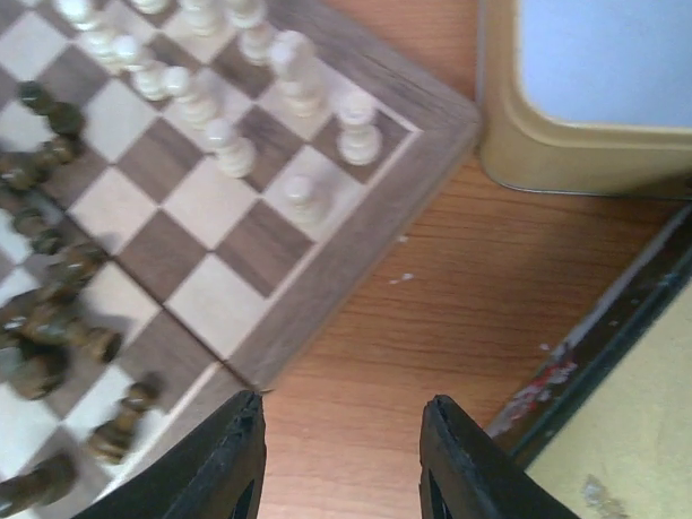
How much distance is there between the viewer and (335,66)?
19.1cm

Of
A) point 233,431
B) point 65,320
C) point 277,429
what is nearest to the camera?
point 233,431

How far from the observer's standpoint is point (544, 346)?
0.18m

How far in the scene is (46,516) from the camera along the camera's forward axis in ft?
0.53

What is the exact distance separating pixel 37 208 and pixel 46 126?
3.6cm

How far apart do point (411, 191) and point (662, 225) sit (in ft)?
0.37

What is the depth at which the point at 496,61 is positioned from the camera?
6.77 inches

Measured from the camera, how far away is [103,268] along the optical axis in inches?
7.06

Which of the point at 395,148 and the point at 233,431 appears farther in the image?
the point at 395,148

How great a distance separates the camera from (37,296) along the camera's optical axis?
0.17m

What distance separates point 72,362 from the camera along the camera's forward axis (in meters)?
0.17

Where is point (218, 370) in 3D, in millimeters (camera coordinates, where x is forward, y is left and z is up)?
(168, 48, -42)

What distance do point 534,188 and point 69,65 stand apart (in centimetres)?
21.8

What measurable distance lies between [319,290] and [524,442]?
0.09 meters

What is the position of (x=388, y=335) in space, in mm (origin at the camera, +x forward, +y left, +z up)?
(190, -18, -32)

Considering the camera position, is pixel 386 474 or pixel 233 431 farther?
pixel 386 474

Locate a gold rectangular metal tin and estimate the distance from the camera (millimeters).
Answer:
(545, 163), 169 millimeters

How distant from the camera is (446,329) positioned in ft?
0.62
